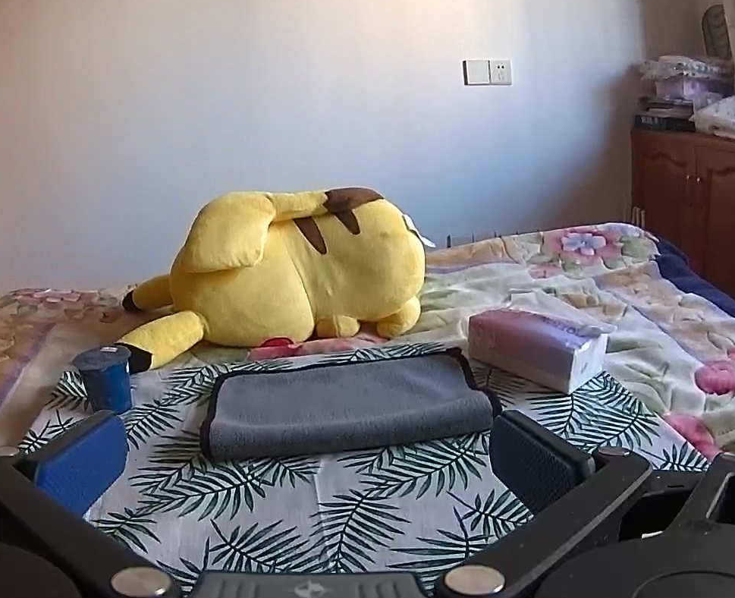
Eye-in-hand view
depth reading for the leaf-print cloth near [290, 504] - 45.2 centimeters
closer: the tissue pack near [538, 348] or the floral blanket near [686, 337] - The tissue pack
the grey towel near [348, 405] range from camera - 59.0 centimeters
